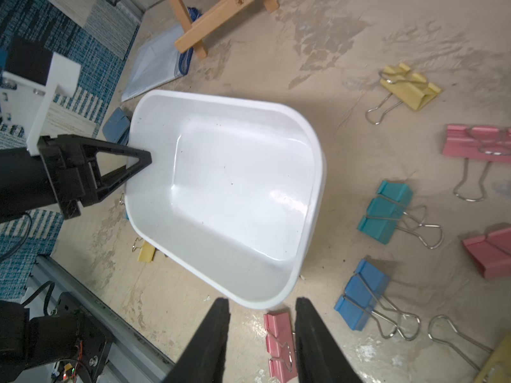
Horizontally speaking, is the yellow binder clip seen at (408, 85) between the pink binder clip seen at (508, 145) and the right edge of the image?
Answer:
no
Drawing a vertical divider line midway between the yellow binder clip seen at (408, 85) and the pink binder clip seen at (508, 145), which side of it is the yellow binder clip seen at (408, 85) on, right or left?
Answer:
left
Which side of the frame should the arm head for if it wants to avoid the blue clip seen at (357, 302): left or right?
Answer:
left
If the items were numbered upward starting from the bottom of the picture, which of the pink binder clip seen at (508, 145) or the yellow binder clip seen at (408, 85) gets the larger number?
Answer:
the yellow binder clip
